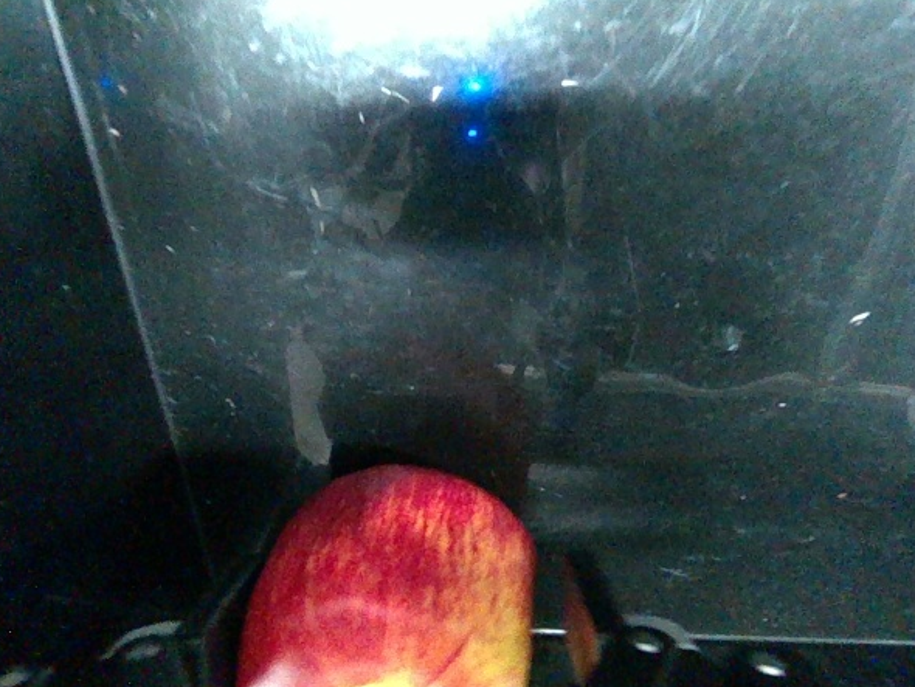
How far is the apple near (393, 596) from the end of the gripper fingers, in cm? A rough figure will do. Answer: 4 centimetres.
